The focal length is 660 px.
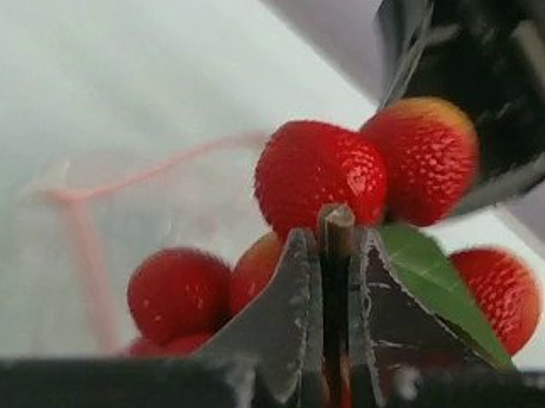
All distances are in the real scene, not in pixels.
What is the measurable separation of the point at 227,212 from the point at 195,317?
13.68 inches

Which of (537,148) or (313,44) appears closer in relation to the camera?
(537,148)

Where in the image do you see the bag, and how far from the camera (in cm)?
(122,198), 49.0 cm

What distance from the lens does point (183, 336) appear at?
0.180m

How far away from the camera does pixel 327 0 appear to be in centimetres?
74.5

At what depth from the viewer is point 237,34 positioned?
649 mm

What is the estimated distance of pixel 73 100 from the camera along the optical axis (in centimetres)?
51.8

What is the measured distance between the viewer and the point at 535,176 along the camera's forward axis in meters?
0.229

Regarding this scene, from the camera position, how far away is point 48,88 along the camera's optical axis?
1.685ft

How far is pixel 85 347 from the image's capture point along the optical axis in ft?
1.382

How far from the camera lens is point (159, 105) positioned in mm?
553

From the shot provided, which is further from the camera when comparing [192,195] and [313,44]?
[313,44]

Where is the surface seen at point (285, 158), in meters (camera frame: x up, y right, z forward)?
(0.013, 0.003, 0.178)

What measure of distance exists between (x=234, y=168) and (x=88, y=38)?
0.162 metres

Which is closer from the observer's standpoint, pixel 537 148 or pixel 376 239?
pixel 376 239

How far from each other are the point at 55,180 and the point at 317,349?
0.422 meters

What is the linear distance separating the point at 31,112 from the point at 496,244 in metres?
0.462

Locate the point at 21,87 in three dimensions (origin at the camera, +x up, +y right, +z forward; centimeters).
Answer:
(8.8, -18.4, 50.3)
